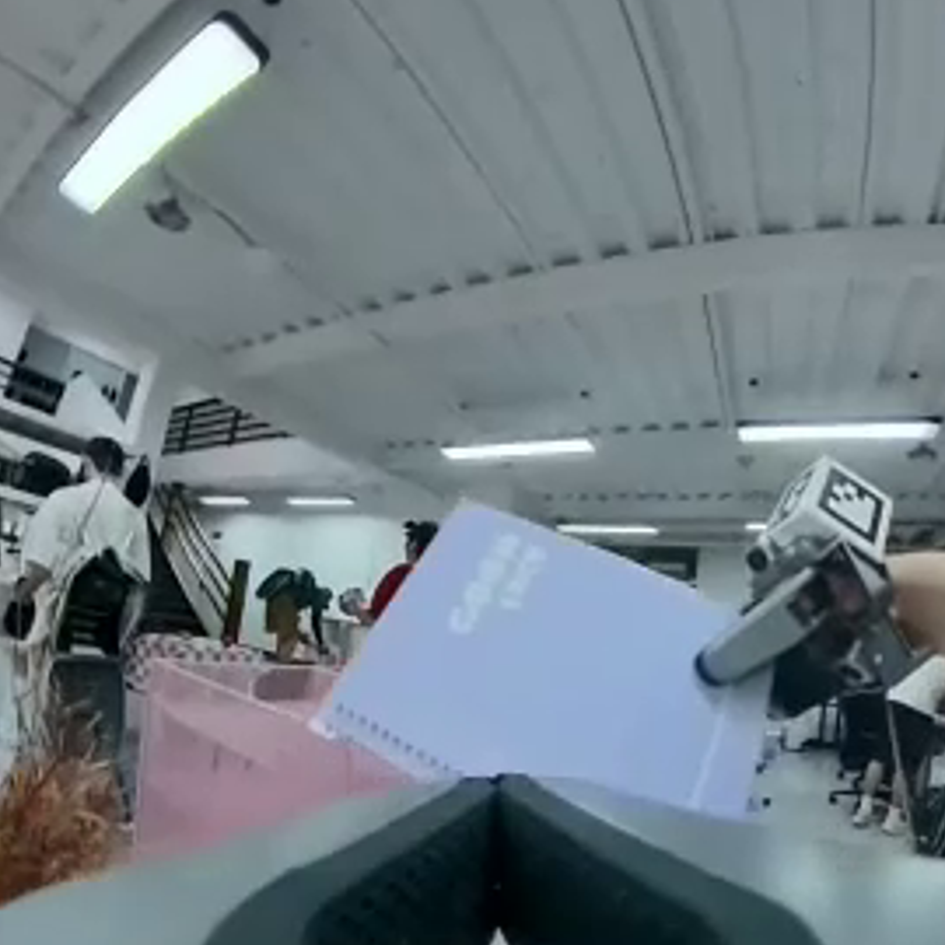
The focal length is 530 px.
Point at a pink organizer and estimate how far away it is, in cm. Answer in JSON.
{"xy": [232, 761], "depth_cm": 40.5}
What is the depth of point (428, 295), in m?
2.727
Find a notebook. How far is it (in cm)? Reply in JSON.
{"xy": [526, 649], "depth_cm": 31.7}
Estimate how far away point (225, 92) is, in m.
1.150
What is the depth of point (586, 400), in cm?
378.1
